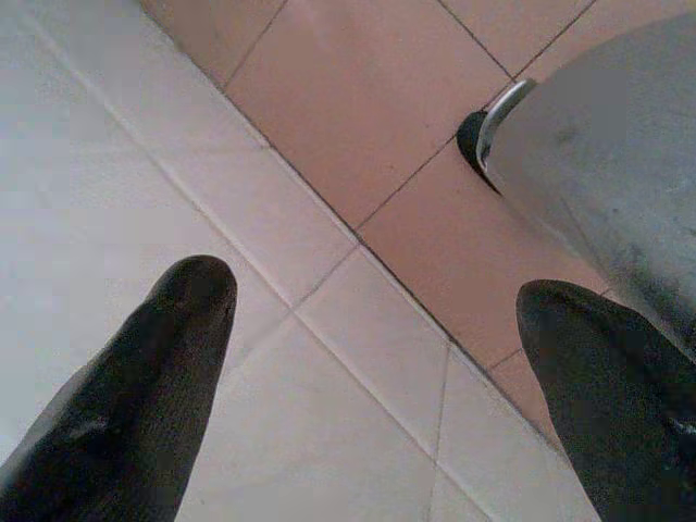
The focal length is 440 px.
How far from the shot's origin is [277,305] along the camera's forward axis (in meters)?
0.474

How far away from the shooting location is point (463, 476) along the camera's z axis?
0.526 meters

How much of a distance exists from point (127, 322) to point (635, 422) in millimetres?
79

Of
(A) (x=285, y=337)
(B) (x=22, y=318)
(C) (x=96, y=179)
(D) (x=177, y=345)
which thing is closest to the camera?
(D) (x=177, y=345)

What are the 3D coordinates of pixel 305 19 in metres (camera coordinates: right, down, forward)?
(-0.064, -0.342, 0.618)

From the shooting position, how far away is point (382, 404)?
0.502 m

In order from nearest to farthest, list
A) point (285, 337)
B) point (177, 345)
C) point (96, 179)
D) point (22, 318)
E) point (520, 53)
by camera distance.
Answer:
1. point (177, 345)
2. point (22, 318)
3. point (96, 179)
4. point (285, 337)
5. point (520, 53)

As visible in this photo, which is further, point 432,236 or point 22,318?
point 432,236

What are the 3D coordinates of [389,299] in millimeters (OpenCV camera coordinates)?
(58, 56, 661)

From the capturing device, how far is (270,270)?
493mm

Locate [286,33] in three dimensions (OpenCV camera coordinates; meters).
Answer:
(-0.093, -0.330, 0.634)

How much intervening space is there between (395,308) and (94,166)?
0.427m

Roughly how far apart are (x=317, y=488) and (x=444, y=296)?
0.380 m

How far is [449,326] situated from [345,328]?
0.228 m

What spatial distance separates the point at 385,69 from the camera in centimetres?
60.6

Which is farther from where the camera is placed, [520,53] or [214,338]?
[520,53]

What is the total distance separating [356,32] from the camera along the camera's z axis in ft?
1.979

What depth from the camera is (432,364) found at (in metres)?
0.631

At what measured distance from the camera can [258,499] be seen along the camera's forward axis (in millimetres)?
324

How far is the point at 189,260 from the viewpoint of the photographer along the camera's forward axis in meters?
0.095

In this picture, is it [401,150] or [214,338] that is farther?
[401,150]

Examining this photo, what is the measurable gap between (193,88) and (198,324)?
0.625 m

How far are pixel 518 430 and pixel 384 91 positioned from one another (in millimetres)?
549
